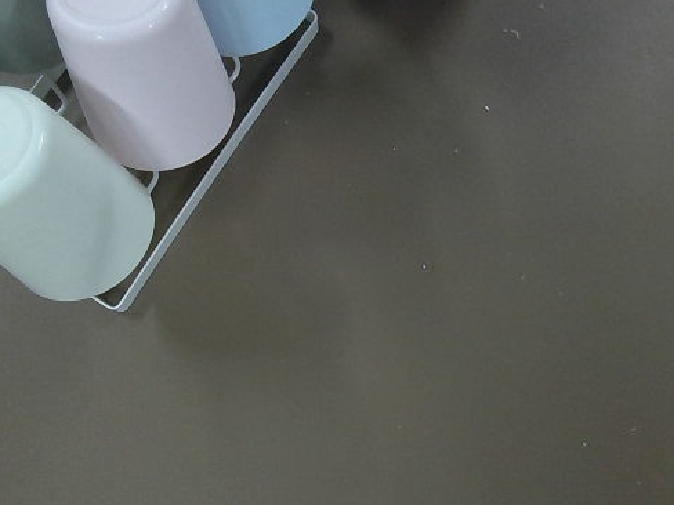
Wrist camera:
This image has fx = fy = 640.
**Question:** How far from the camera would you say the spot at (448,377) is? No need to be exact.
**Answer:** 379 mm

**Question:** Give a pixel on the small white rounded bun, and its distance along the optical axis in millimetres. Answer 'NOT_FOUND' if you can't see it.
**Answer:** NOT_FOUND

**Question:** Do you have the cup rack in sight? (yes/no)
**Answer:** yes

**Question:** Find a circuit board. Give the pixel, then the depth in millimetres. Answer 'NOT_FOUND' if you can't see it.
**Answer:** NOT_FOUND

**Question:** The spot at (560,475) to the spot at (624,268), how far? No need to be exact.
**Answer:** 129 mm

